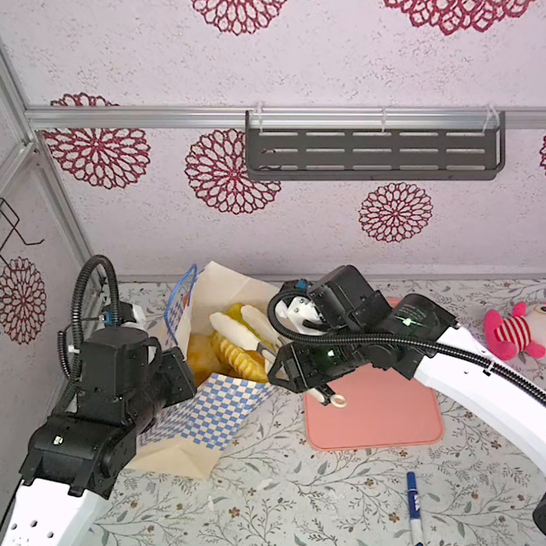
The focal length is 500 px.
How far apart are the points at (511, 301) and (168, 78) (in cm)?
88.8
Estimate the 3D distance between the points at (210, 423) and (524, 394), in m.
0.498
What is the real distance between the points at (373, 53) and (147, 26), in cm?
38.8
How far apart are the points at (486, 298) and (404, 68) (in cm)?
56.4
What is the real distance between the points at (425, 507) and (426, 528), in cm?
3.6
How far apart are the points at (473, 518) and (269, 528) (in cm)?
35.7
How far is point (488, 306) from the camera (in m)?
1.194
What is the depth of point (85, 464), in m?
0.454
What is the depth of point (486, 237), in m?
1.206
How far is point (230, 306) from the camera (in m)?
0.916
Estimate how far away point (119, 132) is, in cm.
98.7
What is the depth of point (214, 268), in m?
0.843
